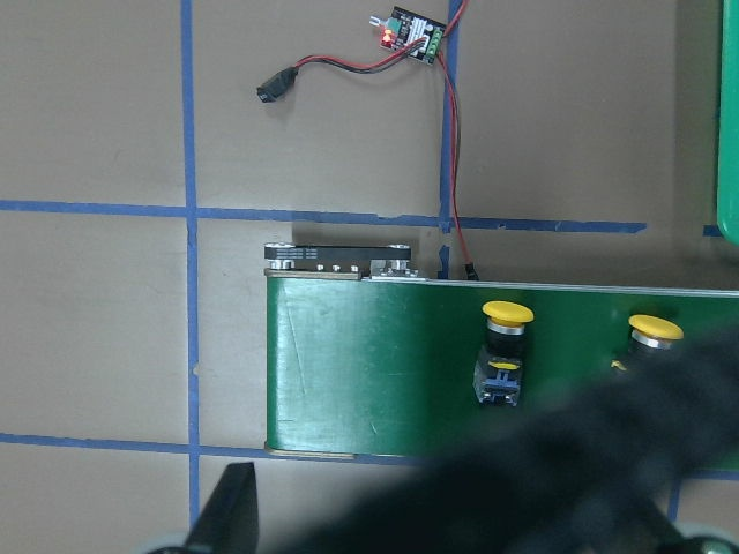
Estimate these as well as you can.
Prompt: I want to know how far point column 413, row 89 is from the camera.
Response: 48.5 cm

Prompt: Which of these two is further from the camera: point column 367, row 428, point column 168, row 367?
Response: point column 168, row 367

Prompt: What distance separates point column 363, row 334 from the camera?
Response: 44.5 cm

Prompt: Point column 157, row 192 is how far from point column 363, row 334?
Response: 24.3 cm

